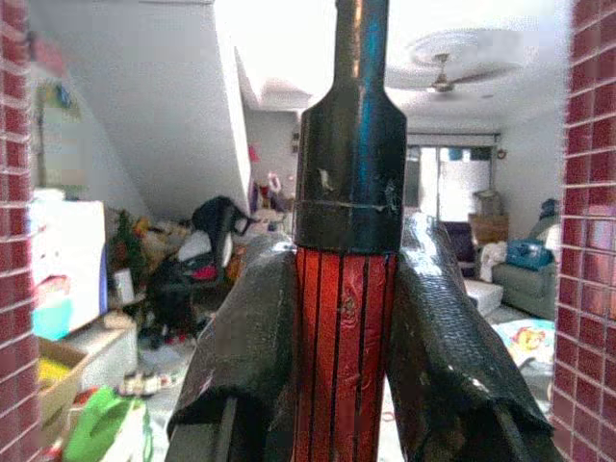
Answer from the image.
Input: Check whether the distance from the camera to the surface at (x=362, y=58) is below 5 cm. Answer yes or no.
Output: No
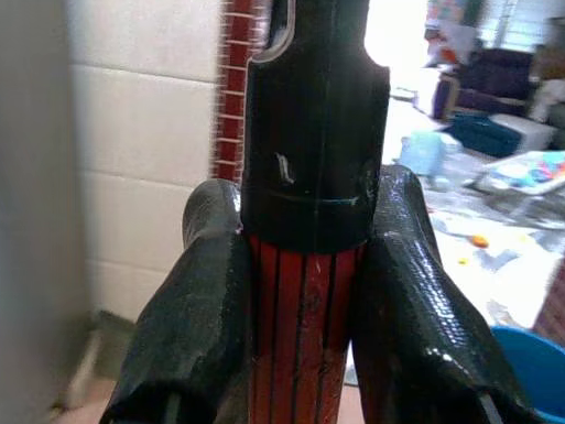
Input: Check whether the distance from the camera to the surface at (x=74, y=359) is below 200 cm. Answer yes or no.
Output: Yes
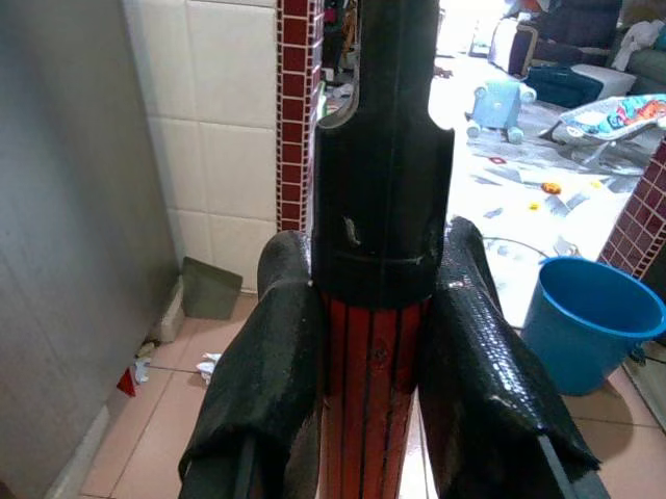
Input: Check whether the distance from the camera to the surface at (x=123, y=66) is below 33 cm. Answer yes or no.
Output: No
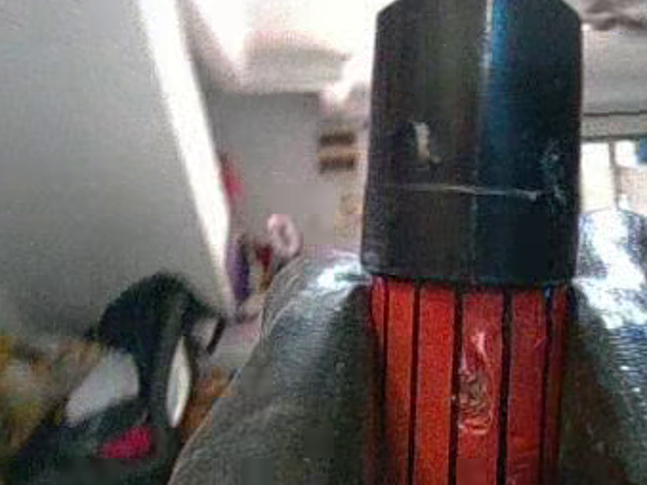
Input: Check whether the distance from the camera to the surface at (x=548, y=88) is below 10 cm. Answer yes or no.
Output: Yes
